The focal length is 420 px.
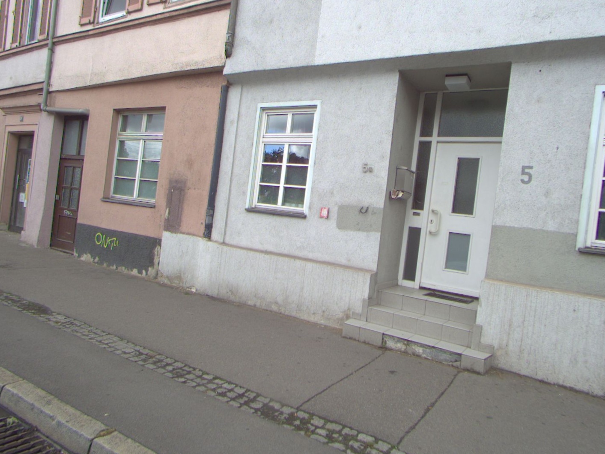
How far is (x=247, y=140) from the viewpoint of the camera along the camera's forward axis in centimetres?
700

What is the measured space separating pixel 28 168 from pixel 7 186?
713 mm

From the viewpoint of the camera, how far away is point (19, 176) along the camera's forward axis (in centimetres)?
1111

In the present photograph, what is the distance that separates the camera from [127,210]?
8.35m

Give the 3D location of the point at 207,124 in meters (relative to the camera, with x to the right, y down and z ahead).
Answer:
(-1.64, -1.69, 7.33)

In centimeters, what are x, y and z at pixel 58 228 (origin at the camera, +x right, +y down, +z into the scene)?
(-572, 3, 1002)

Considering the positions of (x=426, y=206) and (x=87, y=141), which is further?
(x=87, y=141)

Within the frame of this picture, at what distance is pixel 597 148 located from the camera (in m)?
4.38

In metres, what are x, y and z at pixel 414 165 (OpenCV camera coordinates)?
(1.69, -0.89, 6.31)

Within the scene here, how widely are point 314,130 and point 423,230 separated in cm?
217

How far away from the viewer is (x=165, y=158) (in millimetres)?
7889

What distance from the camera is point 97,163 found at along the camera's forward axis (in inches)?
352

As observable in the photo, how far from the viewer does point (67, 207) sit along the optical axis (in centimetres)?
987

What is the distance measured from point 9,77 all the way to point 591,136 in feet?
43.4

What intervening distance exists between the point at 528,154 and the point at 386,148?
1706mm

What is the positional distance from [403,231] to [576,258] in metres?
2.34

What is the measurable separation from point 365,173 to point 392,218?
28.2 inches

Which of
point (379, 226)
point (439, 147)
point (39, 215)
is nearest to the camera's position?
point (379, 226)

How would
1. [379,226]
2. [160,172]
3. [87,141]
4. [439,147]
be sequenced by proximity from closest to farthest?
1. [379,226]
2. [439,147]
3. [160,172]
4. [87,141]

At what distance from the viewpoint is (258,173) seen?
694 cm

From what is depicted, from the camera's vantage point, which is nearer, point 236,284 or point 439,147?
point 439,147

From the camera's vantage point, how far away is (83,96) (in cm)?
931

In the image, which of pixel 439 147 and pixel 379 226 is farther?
pixel 439 147
